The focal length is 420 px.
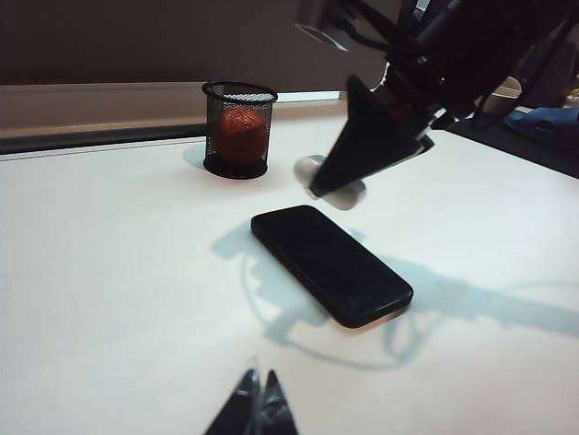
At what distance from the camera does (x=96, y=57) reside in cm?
61.6

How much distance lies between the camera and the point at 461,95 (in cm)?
25.2

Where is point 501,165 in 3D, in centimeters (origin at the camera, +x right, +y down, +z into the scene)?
(35.0, -8.6, 68.6)

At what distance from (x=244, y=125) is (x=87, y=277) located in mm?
249

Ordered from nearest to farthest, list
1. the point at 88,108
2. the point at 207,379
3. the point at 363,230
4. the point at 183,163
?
1. the point at 207,379
2. the point at 363,230
3. the point at 183,163
4. the point at 88,108

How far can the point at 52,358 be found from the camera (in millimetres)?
267

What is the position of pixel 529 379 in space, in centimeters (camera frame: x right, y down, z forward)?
(17.4, 11.7, 29.9)

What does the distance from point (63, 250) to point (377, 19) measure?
0.306 meters

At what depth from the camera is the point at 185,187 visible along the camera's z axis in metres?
0.484

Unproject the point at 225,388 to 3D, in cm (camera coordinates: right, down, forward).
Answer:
(-4.0, 10.7, 26.3)

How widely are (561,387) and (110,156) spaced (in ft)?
1.705

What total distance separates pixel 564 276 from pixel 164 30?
62.6cm

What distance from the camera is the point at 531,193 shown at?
1.955ft

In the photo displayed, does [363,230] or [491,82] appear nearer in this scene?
[491,82]

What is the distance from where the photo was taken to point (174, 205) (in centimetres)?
44.7

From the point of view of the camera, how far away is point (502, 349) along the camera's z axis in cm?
32.1

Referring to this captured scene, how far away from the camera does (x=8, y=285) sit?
0.318 metres

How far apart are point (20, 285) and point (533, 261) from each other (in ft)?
1.559

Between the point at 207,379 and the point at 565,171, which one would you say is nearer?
the point at 207,379

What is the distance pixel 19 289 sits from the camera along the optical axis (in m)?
0.315

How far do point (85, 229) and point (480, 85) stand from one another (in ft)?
1.130

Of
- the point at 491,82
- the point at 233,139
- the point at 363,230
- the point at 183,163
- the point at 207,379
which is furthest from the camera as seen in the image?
the point at 183,163

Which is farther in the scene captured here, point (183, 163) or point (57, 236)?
point (183, 163)
